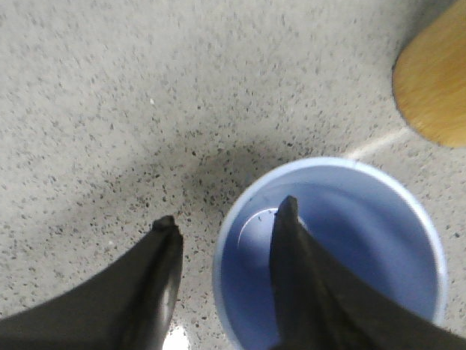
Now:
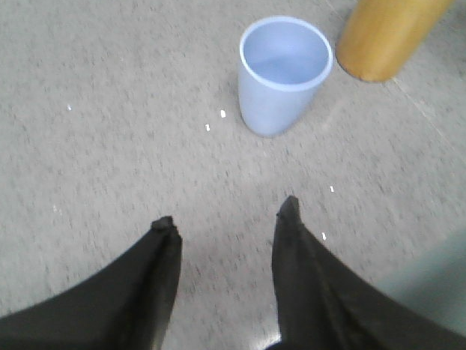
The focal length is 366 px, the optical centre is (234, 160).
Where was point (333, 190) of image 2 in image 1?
out of view
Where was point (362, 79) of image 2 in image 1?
[445, 149]
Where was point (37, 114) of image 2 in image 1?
out of view
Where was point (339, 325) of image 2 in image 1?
on the gripper
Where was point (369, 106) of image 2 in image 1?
[458, 203]
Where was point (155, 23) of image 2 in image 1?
[50, 61]
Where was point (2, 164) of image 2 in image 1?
out of view
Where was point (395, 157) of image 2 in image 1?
out of view
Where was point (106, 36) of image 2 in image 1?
out of view
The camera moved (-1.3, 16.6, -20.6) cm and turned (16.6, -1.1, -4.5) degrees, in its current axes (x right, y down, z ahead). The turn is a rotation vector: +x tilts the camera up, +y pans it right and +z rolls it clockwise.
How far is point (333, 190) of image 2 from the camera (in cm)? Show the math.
Match in image 1: out of view, so can't triangulate
Depth by eye ≈ 37.2 cm
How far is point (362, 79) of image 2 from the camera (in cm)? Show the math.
Match in image 1: (445, 149)
Lens distortion: small
With the camera's turn undone = (445, 149) rotated by (-16.6, 1.1, 4.5) degrees = (459, 276)
Parallax in y = 276 - 79 = 197 px
Pixels from centre = 276 - 160 = 116 px
Depth = (focal length × move down - pixels from centre × move ahead) / parallax = (366 × 16.6 - 116 × (-20.6)) / 197 = (6075.6 - (-2389.6)) / 197 = 8465.2 / 197 = 43.0 cm
